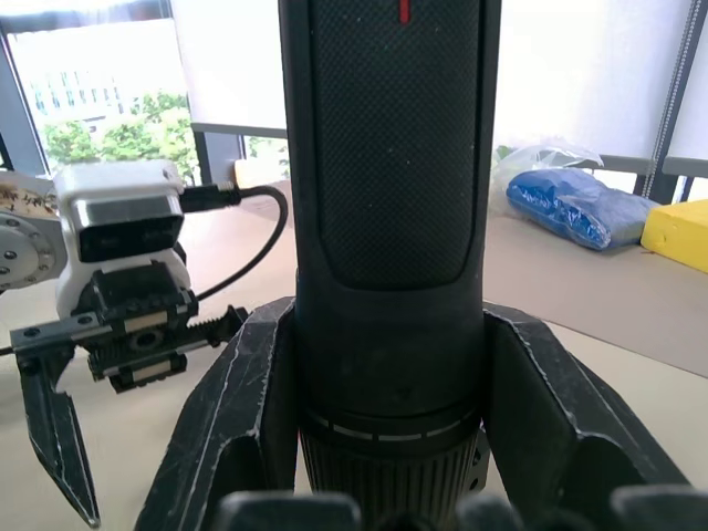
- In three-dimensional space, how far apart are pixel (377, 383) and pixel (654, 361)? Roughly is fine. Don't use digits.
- thirty-one centimetres
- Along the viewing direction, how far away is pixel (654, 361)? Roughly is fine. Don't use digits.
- thirty centimetres
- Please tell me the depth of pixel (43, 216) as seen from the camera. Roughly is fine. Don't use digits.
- twenty-three centimetres
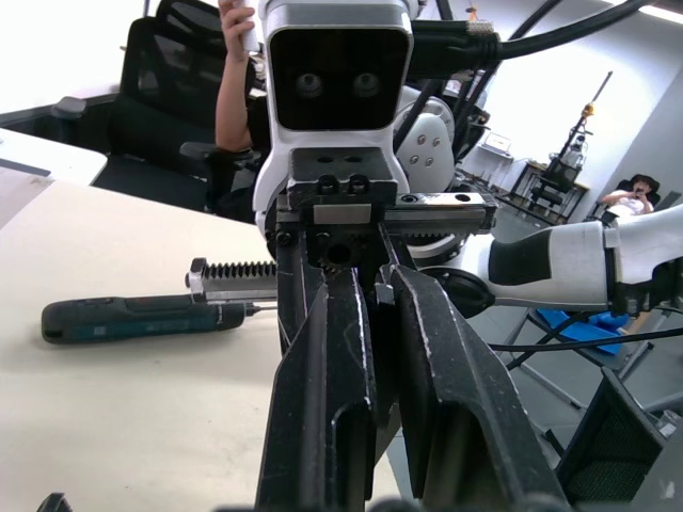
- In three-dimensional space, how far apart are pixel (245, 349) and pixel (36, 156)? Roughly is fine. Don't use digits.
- seventy-four centimetres
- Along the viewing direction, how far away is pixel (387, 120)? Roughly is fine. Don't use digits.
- fourteen centimetres
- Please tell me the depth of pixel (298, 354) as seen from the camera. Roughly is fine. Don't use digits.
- six centimetres
